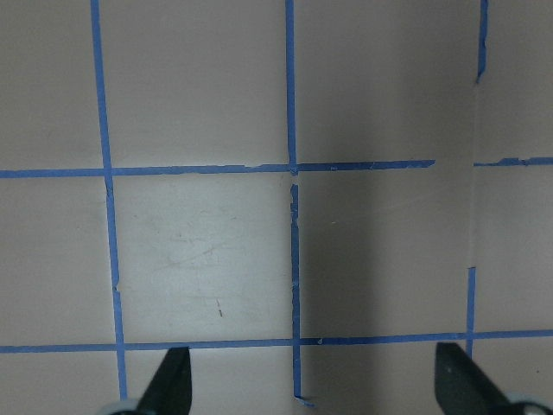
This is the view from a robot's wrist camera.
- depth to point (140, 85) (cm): 50.7
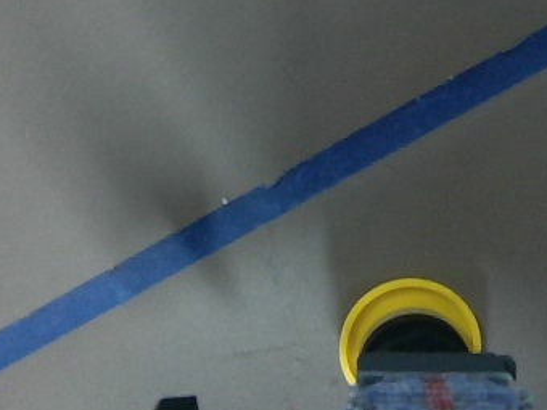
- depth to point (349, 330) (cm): 20.7
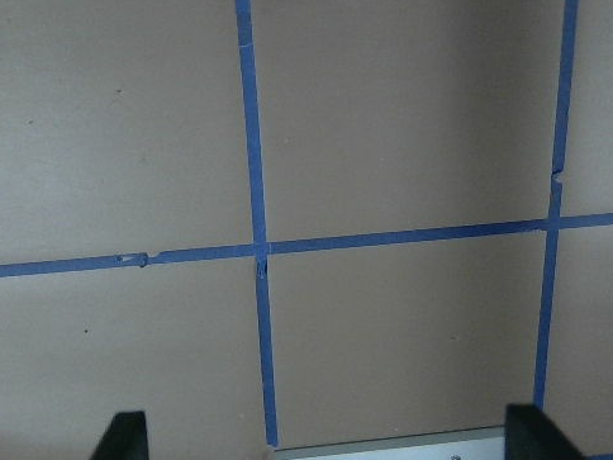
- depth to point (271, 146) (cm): 44.2
